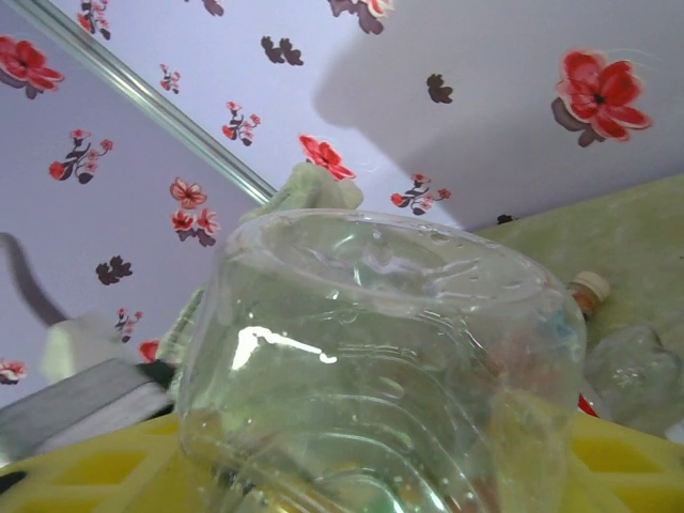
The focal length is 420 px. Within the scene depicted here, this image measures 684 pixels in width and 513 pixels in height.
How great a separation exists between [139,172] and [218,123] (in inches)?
6.84

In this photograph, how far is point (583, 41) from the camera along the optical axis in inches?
15.74

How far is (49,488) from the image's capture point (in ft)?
0.20

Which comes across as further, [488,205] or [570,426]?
[488,205]

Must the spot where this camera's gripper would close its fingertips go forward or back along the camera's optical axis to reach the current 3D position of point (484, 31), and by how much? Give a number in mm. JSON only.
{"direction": "forward", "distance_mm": 343}

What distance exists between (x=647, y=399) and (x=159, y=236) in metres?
0.75

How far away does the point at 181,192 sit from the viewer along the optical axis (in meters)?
0.81

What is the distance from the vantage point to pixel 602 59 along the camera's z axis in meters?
0.40

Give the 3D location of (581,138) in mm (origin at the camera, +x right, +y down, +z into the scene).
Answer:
(274, -137, 476)

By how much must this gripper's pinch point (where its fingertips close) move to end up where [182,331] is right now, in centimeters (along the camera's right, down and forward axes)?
(-19.1, 5.0, 39.1)

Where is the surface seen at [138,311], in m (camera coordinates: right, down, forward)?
(-0.365, 0.096, 0.732)

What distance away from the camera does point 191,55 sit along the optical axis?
0.68 m

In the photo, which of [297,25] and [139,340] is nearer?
[297,25]

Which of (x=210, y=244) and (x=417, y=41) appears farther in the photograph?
(x=210, y=244)

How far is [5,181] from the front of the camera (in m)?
0.66

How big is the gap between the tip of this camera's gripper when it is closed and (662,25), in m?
0.46

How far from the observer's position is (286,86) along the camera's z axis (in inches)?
24.87

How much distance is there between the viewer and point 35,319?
650 millimetres

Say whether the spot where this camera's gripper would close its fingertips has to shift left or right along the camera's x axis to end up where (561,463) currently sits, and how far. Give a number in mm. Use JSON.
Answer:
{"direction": "right", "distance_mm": 32}

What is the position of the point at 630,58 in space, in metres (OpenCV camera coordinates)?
(0.272, -0.190, 0.393)

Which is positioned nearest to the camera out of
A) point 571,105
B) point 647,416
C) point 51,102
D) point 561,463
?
point 561,463

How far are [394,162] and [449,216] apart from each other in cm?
13.0

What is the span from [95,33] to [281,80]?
1.298 feet

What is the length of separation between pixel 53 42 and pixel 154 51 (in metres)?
0.19

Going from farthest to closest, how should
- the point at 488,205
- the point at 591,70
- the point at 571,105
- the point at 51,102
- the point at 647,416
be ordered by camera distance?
1. the point at 51,102
2. the point at 488,205
3. the point at 571,105
4. the point at 591,70
5. the point at 647,416

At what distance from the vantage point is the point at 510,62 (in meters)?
0.45

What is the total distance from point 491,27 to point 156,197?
2.069 feet
